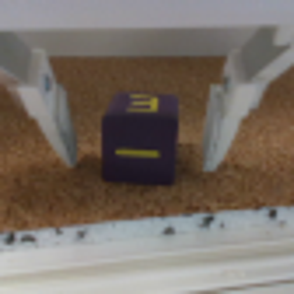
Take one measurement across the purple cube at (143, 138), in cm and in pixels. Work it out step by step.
Physical size ≈ 3.4 cm
Opposite edges: (103, 138), (176, 138)
Apparent size = 176 - 103 = 73 px
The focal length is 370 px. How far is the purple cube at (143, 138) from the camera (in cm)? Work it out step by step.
Distance from the camera = focal length × physical size / apparent size = 370 × 3.4 / 73 = 17.2 cm
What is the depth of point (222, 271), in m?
0.146
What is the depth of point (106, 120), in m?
0.169
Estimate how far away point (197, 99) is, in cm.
30.0
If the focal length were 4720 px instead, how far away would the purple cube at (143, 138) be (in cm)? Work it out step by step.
Distance from the camera = focal length × physical size / apparent size = 4720 × 3.4 / 73 = 219.8 cm
